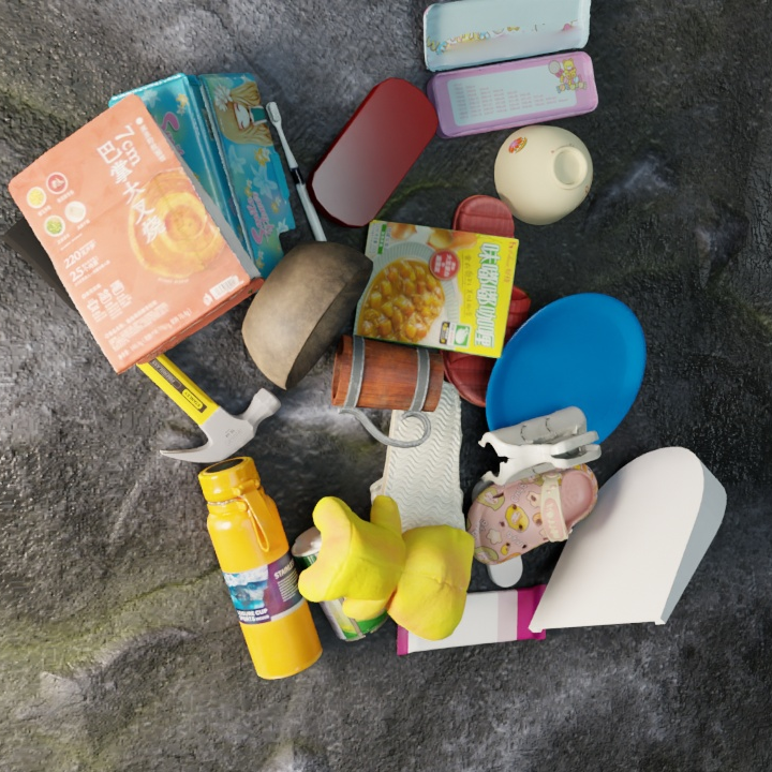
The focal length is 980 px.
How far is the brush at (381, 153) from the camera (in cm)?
108.4
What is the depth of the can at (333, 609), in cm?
109.7
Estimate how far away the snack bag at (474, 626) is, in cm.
118.6
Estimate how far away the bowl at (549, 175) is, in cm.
114.5
